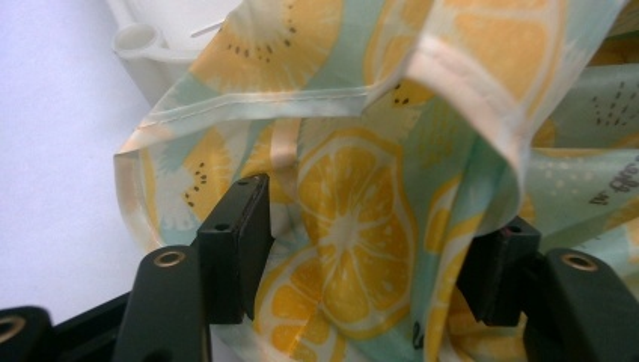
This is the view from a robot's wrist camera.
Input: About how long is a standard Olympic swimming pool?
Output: A standard Olympic swimming pool is 50 metres long.
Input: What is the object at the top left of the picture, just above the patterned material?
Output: It is a white, plastic-looking item with a rounded, hollow part at its corner.
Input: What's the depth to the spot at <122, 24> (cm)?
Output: About 10 cm.
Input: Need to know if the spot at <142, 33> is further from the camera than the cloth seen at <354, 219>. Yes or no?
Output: Yes.
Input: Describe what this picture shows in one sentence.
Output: A black two-fingered gripper is positioned around a crumpled, fruit-patterned sheet of material with a stitched hem, with a plain pale surface on the left.
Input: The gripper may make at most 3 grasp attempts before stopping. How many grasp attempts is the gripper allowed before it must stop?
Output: 3 grasp attempts
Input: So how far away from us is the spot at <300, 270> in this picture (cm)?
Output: About 8 cm.
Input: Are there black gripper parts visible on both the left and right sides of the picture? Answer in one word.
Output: Yes
